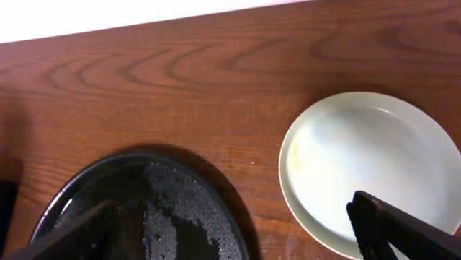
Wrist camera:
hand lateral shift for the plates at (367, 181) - Right by 16.2 cm
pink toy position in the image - No pink toy visible
